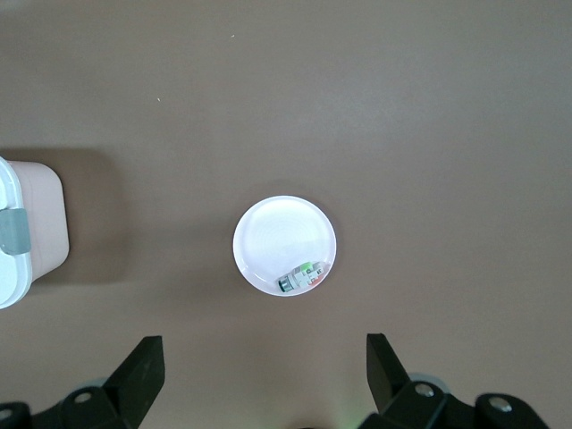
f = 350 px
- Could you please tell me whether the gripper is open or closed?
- It is open.
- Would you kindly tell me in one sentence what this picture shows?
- A small white-and-green item lies on a round white dish, with a white container with a light blue clasp at the left edge and two black gripper fingers at the bottom.
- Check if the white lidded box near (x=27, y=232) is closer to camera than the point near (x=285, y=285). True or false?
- true
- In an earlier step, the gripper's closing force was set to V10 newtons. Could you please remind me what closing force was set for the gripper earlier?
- The closing force was set to V10 newtons.
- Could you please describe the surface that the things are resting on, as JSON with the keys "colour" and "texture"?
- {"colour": "greyish-brown", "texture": "smooth"}
